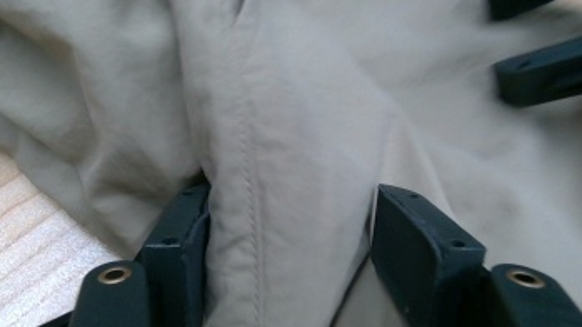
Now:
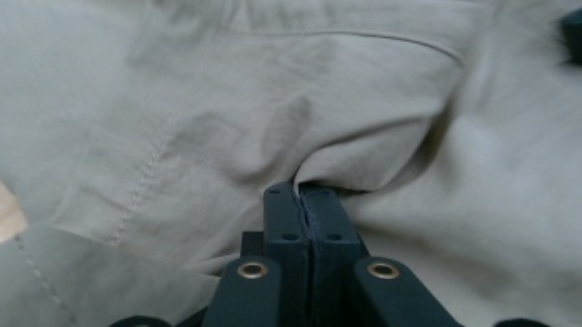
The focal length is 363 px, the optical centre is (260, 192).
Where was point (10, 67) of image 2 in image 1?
out of view
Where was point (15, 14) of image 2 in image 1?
out of view
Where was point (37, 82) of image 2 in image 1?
out of view
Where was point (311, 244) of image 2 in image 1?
on the gripper
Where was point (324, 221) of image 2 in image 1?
on the gripper
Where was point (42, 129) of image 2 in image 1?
out of view
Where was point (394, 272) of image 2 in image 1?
on the gripper
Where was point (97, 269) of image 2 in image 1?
out of view
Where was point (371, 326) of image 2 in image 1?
on the gripper
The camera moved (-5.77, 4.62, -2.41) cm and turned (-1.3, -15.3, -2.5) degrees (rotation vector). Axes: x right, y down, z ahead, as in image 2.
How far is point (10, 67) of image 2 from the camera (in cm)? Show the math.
In image 1: out of view, so can't triangulate
Estimated depth ≈ 14.3 cm
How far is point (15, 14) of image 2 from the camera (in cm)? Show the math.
In image 1: out of view, so can't triangulate
Estimated depth ≈ 15.2 cm
